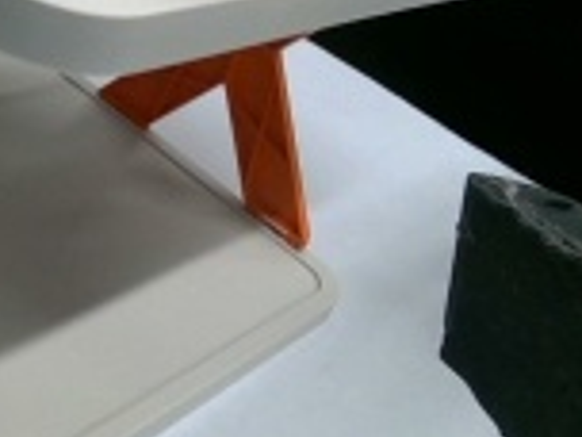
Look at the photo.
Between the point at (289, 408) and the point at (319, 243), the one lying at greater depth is the point at (319, 243).
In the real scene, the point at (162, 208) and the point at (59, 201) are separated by 2.0 inches, point to point.
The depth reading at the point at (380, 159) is 21.7 inches.
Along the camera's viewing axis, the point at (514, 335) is 3.7 inches out.
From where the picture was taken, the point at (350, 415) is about 13.8 inches away.
